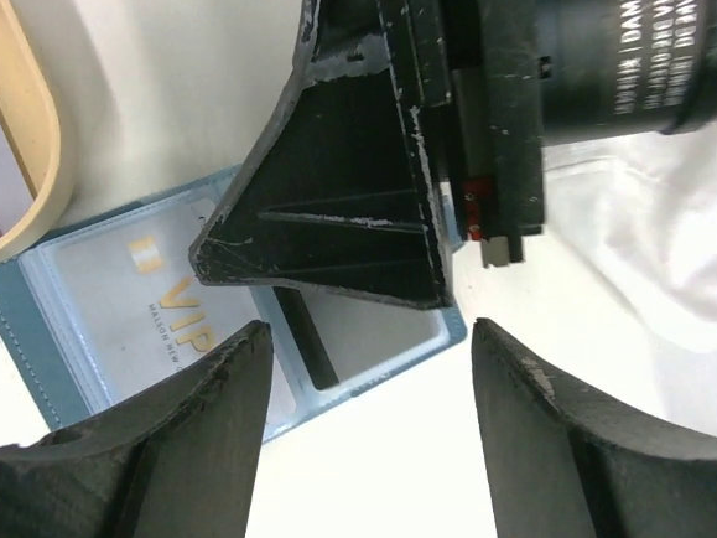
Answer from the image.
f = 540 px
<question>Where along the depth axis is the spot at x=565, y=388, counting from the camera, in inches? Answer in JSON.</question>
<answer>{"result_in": 3.7}</answer>
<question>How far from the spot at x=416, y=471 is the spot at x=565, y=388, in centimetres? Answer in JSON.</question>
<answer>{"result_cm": 15.8}</answer>
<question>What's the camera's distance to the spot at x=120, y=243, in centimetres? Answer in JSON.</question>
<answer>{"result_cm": 18.3}</answer>
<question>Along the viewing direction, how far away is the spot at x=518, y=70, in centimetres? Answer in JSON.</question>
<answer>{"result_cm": 9.9}</answer>
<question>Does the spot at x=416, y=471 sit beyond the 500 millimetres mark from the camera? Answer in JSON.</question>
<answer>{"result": false}</answer>
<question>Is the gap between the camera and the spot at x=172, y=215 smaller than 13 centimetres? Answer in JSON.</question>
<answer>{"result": false}</answer>
